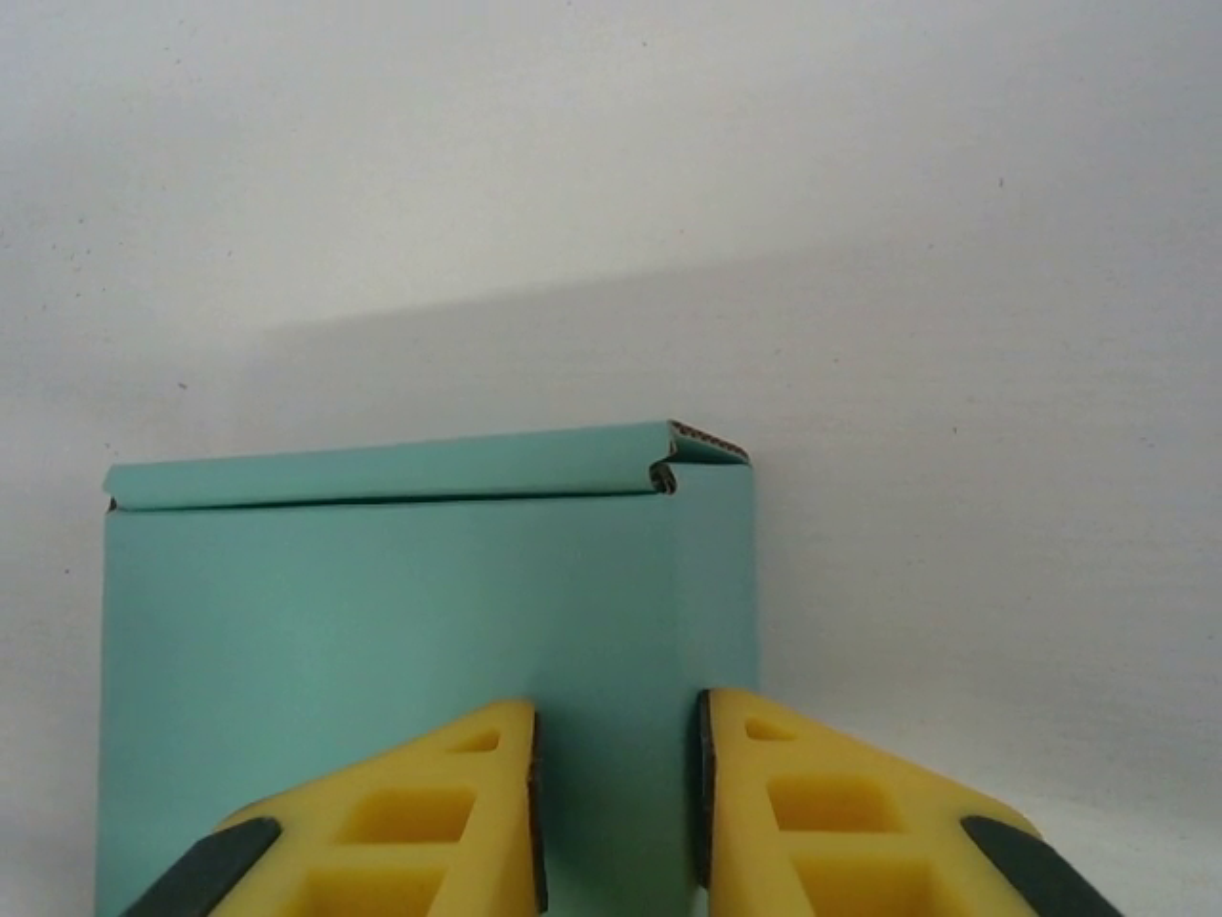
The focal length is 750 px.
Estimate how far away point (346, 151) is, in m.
0.16
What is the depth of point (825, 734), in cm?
8.0
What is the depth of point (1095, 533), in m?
0.10
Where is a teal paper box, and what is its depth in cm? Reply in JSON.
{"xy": [316, 606], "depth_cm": 10.1}
